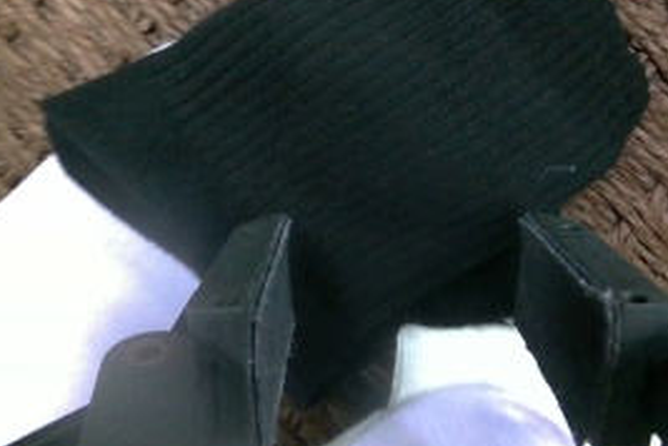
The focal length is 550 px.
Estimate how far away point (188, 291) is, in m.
0.14
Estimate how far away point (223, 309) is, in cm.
6.9
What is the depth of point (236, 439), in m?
0.07
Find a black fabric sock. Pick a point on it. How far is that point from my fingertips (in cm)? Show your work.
Where the fingertips would meet: pixel (399, 254), depth ≈ 11.2 cm
Black fabric sock: pixel (406, 93), depth ≈ 11.3 cm
Forward = object depth - fingertip depth = 11.3 - 11.2 = 0.1 cm
Right of the fingertips ≈ 0.2 cm
Down from the fingertips ≈ -3.3 cm
Total distance = √(forward² + right² + down²) = √(0.1² + 0.2² + (-3.3)²) = 3.3 cm
